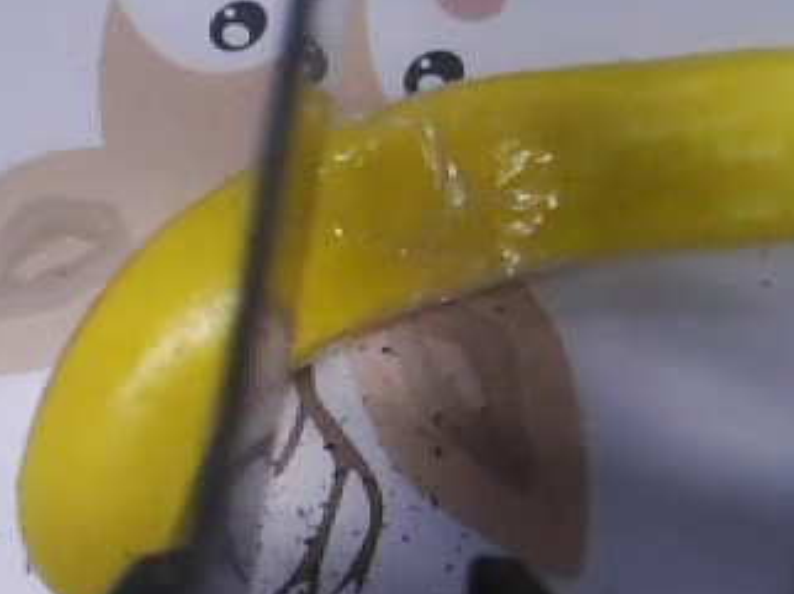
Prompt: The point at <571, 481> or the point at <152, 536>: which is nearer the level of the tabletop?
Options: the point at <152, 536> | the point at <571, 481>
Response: the point at <571, 481>

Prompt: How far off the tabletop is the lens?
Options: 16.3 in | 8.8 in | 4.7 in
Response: 8.8 in

